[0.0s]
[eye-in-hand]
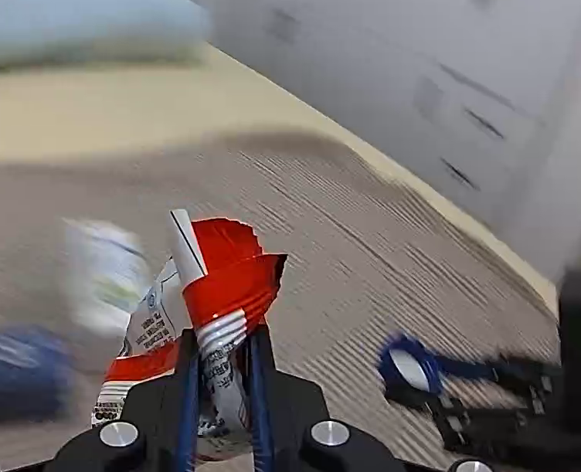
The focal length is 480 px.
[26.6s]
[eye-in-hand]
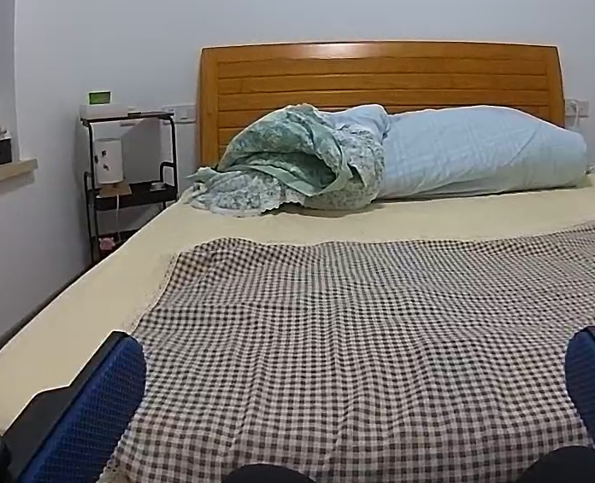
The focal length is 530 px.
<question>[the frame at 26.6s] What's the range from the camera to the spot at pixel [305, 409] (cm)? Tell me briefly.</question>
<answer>Looks like 60 cm.</answer>
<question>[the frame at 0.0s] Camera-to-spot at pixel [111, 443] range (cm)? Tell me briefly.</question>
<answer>Looks like 7 cm.</answer>
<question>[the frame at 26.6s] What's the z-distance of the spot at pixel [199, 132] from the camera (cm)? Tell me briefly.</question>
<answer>I'd estimate 242 cm.</answer>
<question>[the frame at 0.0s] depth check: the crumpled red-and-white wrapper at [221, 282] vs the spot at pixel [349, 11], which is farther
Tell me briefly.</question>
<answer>The spot at pixel [349, 11], it's more distant.</answer>
